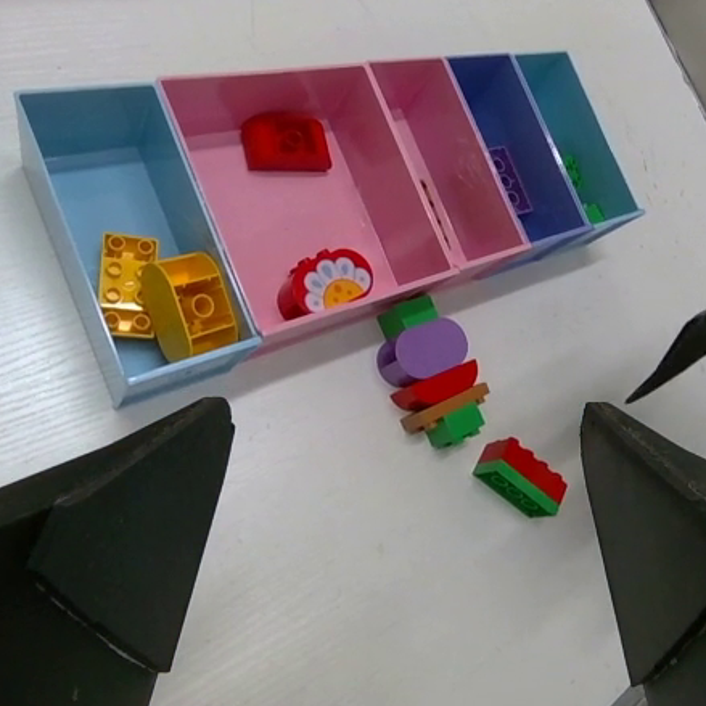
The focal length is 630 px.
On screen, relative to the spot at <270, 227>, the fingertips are lower.
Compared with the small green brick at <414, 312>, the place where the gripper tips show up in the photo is lower.
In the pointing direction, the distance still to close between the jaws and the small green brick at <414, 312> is 9.1 in.
